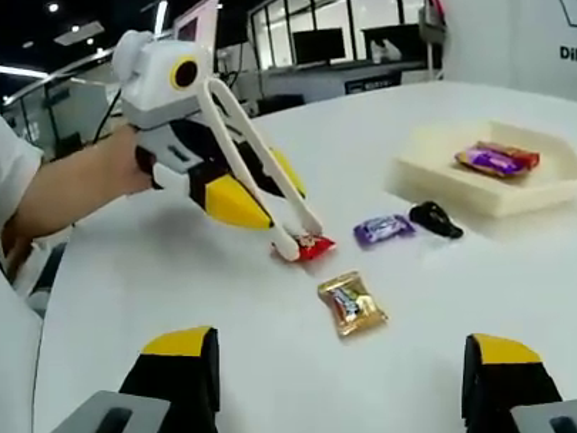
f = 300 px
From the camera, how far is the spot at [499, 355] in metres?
About 0.07m.

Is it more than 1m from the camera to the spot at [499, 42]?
Yes.

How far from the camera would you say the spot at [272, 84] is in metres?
About 3.08m.

